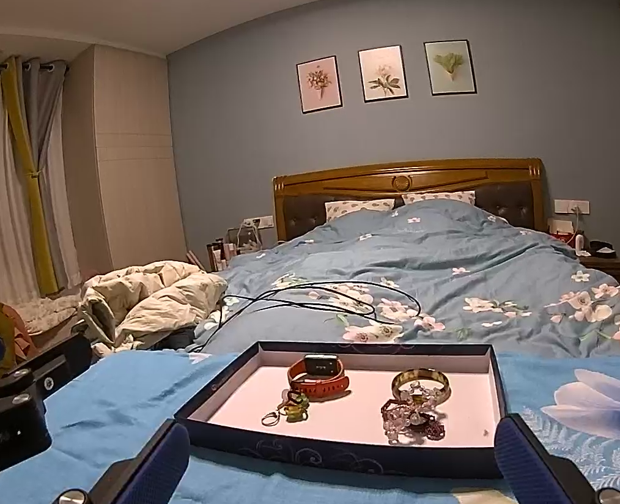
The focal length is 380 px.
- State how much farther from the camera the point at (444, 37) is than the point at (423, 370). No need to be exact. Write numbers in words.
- one hundred seventy-four centimetres
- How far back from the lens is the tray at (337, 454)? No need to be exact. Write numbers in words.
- twenty-six centimetres
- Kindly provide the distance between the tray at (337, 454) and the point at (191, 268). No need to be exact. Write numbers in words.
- one hundred seven centimetres
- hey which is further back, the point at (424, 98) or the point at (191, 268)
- the point at (424, 98)
